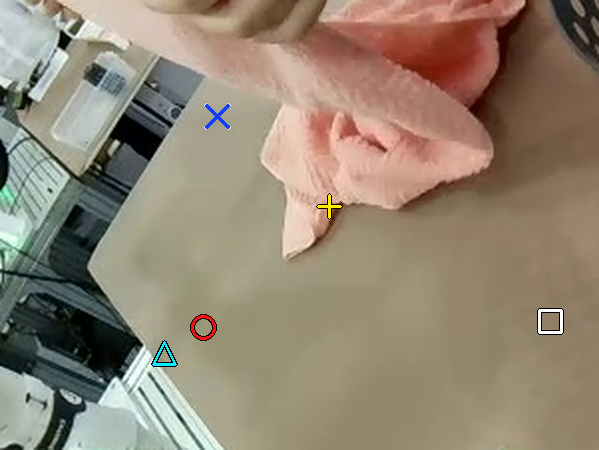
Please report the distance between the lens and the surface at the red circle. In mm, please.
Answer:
around 812 millimeters
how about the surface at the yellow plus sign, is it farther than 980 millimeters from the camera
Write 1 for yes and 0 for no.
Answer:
0
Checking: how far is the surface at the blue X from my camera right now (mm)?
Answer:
around 1067 millimeters
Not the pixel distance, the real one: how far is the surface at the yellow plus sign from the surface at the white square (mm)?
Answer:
around 305 millimeters
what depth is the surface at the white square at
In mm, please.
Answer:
around 500 millimeters
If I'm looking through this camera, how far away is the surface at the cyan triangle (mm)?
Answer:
around 843 millimeters
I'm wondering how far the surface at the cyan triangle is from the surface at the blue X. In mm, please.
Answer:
around 390 millimeters
